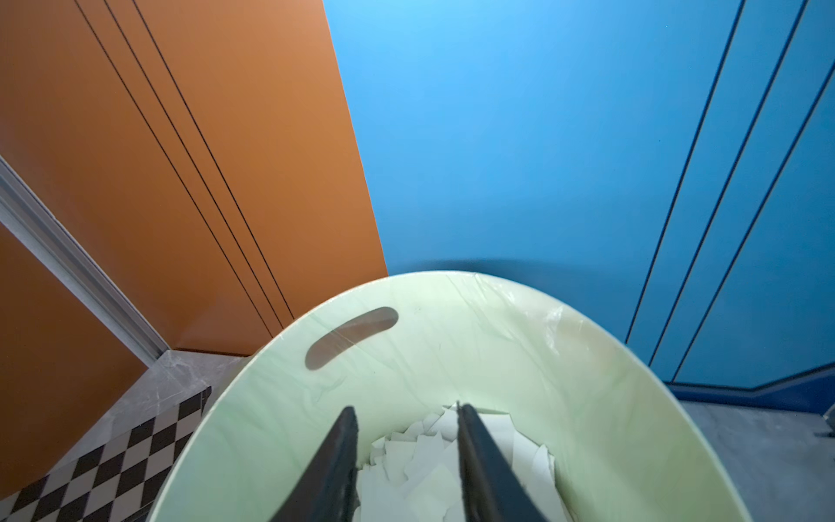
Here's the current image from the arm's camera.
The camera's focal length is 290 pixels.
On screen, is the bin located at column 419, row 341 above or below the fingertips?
above
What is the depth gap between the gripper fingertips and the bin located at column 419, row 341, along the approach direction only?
16 cm
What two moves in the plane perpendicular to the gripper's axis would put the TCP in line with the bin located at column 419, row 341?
1 cm to the right, 11 cm down
